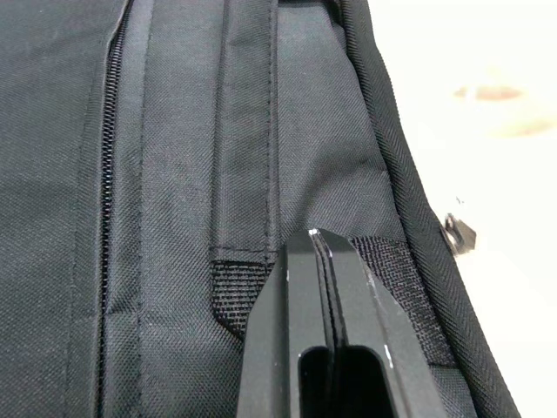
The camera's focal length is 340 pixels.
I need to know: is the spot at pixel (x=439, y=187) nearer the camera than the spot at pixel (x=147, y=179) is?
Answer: nope
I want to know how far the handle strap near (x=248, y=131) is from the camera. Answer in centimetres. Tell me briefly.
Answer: Depth: 11.3 centimetres.
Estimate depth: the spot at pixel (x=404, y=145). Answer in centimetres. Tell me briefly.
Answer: Somewhere near 11.8 centimetres.
